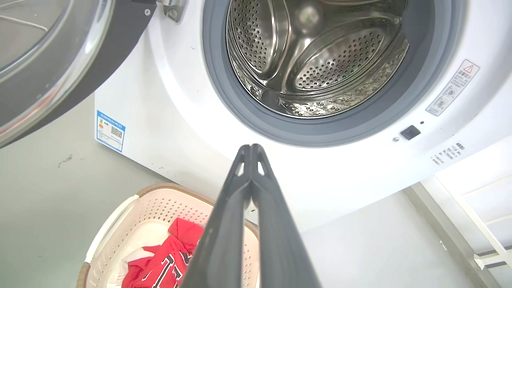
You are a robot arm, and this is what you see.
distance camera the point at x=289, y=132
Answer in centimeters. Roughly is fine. 37
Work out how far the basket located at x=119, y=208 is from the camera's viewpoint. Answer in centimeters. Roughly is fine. 30
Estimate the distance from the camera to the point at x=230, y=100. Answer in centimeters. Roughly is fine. 36
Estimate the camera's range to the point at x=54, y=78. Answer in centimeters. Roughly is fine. 14
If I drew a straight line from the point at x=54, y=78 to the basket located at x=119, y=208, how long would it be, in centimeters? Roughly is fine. 23
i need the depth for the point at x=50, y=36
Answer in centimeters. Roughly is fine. 16
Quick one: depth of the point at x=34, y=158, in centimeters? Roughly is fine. 42
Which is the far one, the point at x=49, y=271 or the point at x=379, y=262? point at x=379, y=262
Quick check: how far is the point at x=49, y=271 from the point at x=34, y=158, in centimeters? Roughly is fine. 25
